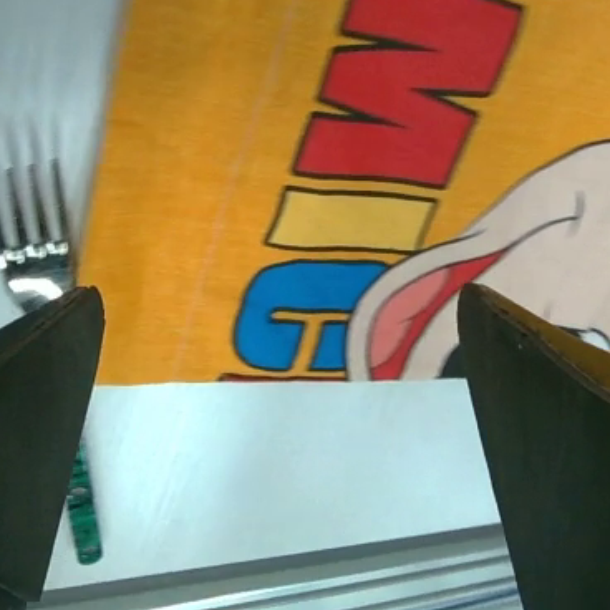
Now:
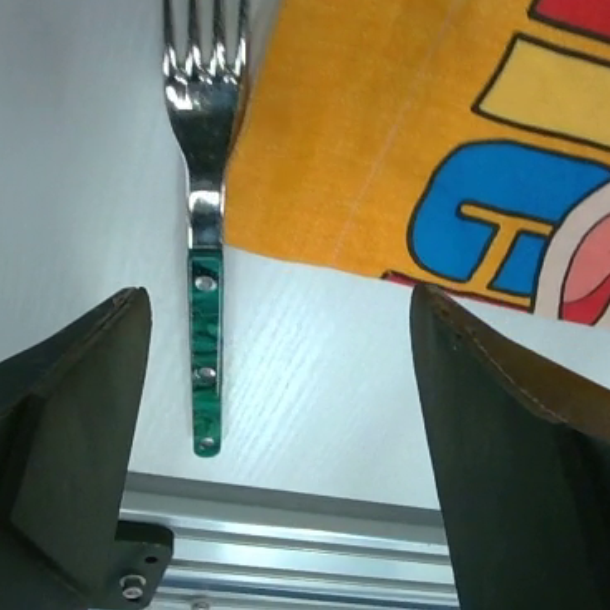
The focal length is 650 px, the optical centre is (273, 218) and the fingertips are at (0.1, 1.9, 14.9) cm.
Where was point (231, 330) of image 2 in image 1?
[95, 451]
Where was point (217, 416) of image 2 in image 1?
[95, 526]
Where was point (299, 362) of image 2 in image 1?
[159, 461]
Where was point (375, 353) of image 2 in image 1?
[224, 437]
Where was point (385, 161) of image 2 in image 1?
[202, 293]
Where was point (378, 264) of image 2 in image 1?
[213, 370]
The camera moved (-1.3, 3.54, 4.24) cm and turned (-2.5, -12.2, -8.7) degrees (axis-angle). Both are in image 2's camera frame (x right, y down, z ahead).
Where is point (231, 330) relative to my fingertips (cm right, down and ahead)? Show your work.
Match in image 1: (95, 451)
Lens distortion: small
With the camera's turn undone = (95, 451) rotated by (2.5, 12.2, 8.7) degrees = (210, 393)
Shift in y = 393 - 330 = 63 px
Pixels from centre = 393 - 218 = 175 px
Depth = (focal length * move down - pixels from centre * move ahead) / shift = (650 * 3.54 - 175 * 4.24) / 63 = (2301 - 742) / 63 = 1559 / 63 = 24.7 cm
Right of the camera = (x - centre x) * depth / focal length = (231 - 273) * 24.7 / 650 = -1.6 cm
Down from the camera = (y - centre y) * depth / focal length = (330 - 218) * 24.7 / 650 = 4.3 cm
From the fingertips = (right, down, depth) - fingertips = (-1.6, 4.3, 24.7) - (0.1, 1.9, 14.9) = (-1.7, 2.4, 9.8) cm
Between the fingers? no
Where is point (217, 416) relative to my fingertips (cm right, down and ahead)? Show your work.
Match in image 1: (95, 526)
Lens distortion: small
With the camera's turn undone = (95, 526) rotated by (2.5, 12.2, 8.7) degrees = (200, 462)
Shift in y = 462 - 416 = 46 px
Pixels from centre = 462 - 218 = 244 px
Depth = (focal length * move down - pixels from centre * move ahead) / shift = (650 * 3.54 - 244 * 4.24) / 46 = (2301 - 1034.56) / 46 = 1266.44 / 46 = 27.5 cm
Right of the camera = (x - centre x) * depth / focal length = (217 - 273) * 27.5 / 650 = -2.4 cm
Down from the camera = (y - centre y) * depth / focal length = (416 - 218) * 27.5 / 650 = 8.4 cm
From the fingertips = (right, down, depth) - fingertips = (-2.4, 8.4, 27.5) - (0.1, 1.9, 14.9) = (-2.5, 6.5, 12.6) cm
Between the fingers? no
